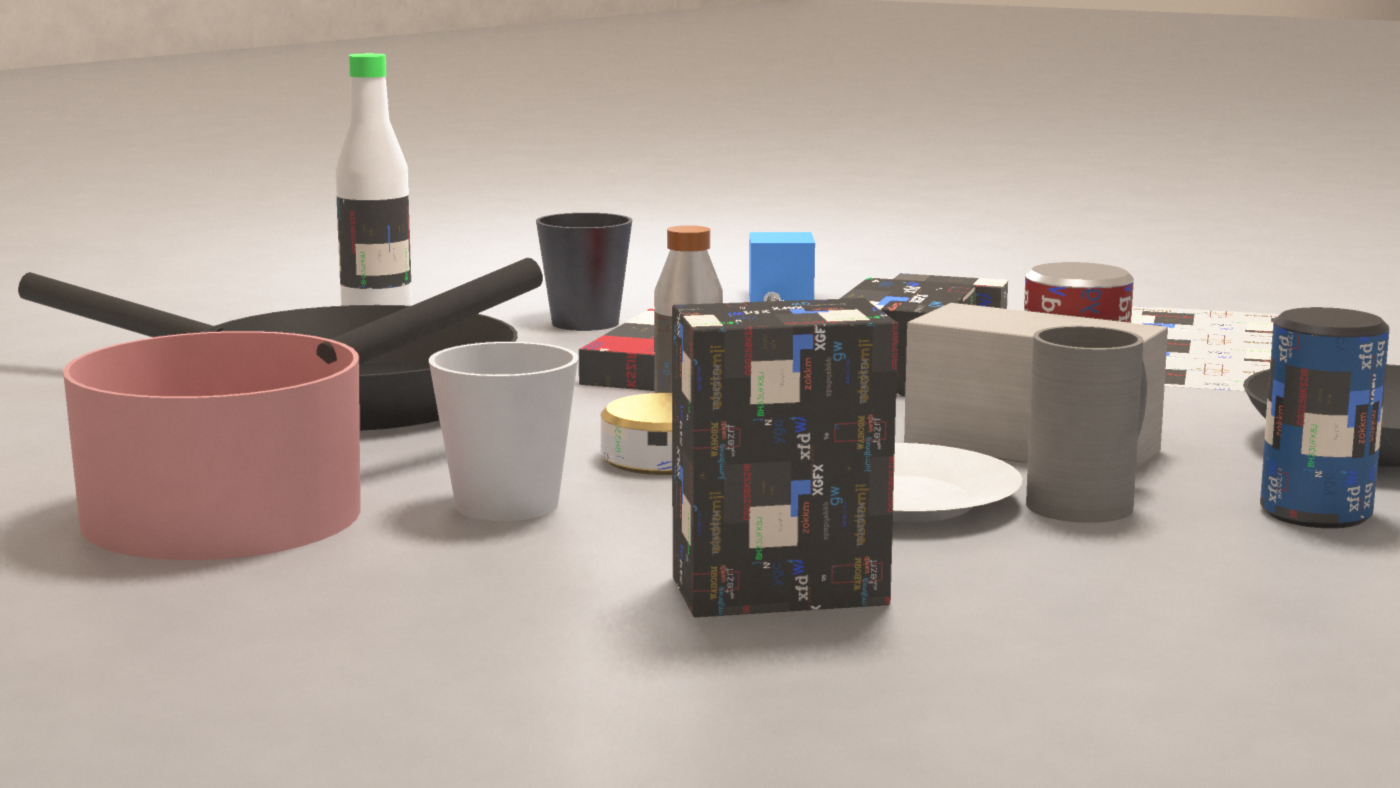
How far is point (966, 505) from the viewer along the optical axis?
118.8 centimetres

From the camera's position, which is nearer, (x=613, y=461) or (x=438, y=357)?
(x=438, y=357)

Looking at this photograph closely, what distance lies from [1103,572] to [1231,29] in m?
4.400

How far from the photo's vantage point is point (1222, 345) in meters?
1.671

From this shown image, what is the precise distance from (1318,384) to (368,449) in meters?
0.613

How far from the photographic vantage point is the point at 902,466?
1.296 metres

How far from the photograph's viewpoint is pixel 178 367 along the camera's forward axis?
1269 mm

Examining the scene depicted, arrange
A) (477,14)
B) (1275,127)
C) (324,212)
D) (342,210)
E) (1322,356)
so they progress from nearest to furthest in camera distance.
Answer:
(1322,356) → (342,210) → (324,212) → (1275,127) → (477,14)

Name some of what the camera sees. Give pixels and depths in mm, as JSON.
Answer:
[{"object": "pot", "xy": [238, 444], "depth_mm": 1126}, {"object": "cup", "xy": [505, 425], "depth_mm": 1186}]

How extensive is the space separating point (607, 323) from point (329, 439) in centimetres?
58.2

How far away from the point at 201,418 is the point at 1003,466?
49.1 centimetres

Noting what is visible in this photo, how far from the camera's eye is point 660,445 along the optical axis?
1.295 meters

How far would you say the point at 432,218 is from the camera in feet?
7.507

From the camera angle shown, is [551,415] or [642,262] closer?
[551,415]

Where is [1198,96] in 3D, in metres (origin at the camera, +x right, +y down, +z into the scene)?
(0.889, -0.531, 3.606)

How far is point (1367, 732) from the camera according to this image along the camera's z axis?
0.912 meters

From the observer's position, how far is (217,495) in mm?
1130

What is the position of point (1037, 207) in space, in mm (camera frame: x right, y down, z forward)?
(397, -219, 2376)
